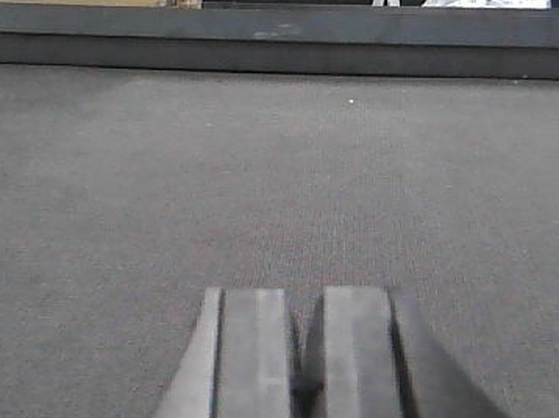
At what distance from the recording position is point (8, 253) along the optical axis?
513mm

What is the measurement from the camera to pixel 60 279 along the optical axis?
1.579 ft

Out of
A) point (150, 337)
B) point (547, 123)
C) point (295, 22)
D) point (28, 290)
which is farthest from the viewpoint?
point (295, 22)

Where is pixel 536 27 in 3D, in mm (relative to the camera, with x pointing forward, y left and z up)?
(859, -292, 206)

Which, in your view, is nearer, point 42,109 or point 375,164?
point 375,164

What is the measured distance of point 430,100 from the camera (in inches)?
32.30

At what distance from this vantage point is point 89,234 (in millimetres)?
538

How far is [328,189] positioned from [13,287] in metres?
0.244

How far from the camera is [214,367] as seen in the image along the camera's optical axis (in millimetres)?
97

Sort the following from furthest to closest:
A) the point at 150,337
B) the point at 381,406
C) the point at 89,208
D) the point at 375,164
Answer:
the point at 375,164, the point at 89,208, the point at 150,337, the point at 381,406

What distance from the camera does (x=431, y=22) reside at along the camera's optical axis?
87.3 cm

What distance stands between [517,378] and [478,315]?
5.7 centimetres

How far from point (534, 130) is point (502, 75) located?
0.180 metres

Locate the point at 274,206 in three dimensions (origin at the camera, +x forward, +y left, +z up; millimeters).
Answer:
(577, 4, 2)

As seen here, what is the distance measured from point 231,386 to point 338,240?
1.426ft

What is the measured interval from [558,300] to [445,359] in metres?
0.382

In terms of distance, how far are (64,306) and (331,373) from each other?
382 mm

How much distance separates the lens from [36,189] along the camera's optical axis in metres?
0.608

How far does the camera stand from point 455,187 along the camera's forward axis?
1.985 feet

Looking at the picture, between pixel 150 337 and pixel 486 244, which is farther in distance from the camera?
pixel 486 244

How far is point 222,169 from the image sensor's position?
648 millimetres

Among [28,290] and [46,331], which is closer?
[46,331]

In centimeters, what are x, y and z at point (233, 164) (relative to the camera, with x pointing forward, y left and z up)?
(65.5, 3.9, 3.8)
